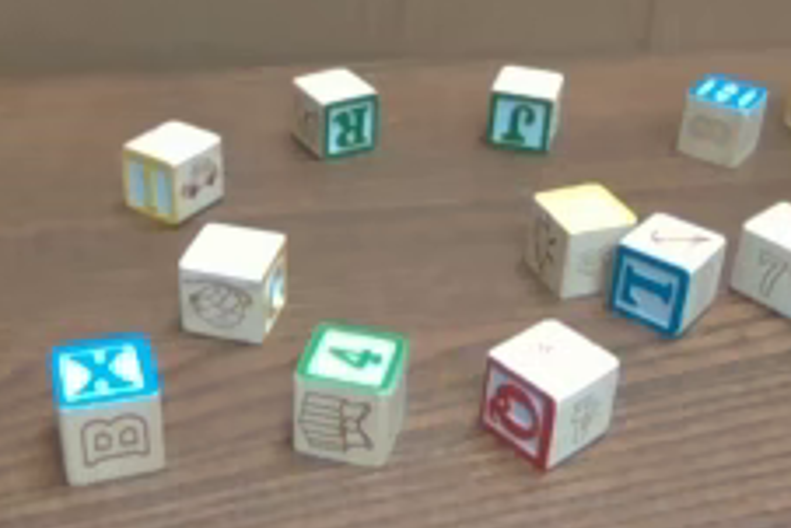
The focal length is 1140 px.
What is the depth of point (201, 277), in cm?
39.7
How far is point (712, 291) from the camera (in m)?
0.425
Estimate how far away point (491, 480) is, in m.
0.351
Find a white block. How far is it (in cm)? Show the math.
Pixel: (232, 260)
Edges: (232, 225), (232, 337)
Span in pixels = 337 - 225 = 112 px
Real span ≈ 4.0 cm
Distance = focal length · real span / span in pixels = 1140 · 4.0 / 112 = 40.7 cm
